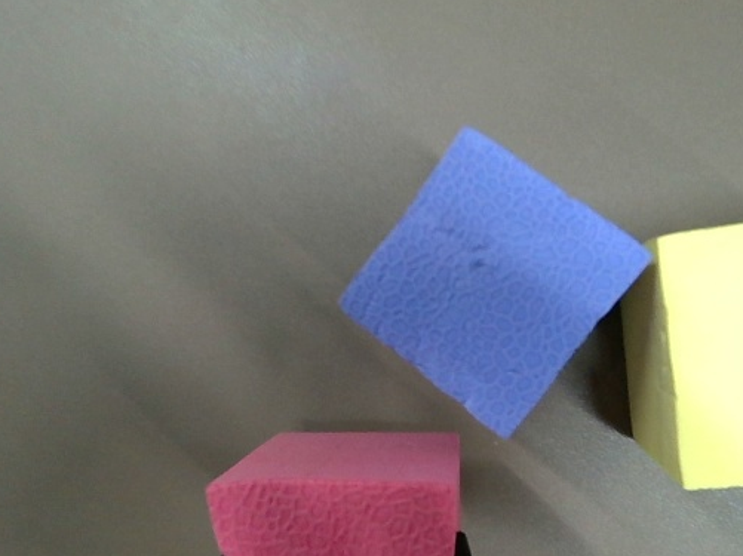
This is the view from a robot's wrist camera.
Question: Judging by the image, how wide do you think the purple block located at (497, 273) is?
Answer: 55 millimeters.

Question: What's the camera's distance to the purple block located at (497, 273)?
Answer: 145 millimeters.

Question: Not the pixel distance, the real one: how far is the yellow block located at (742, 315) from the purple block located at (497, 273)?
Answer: 59 millimeters.

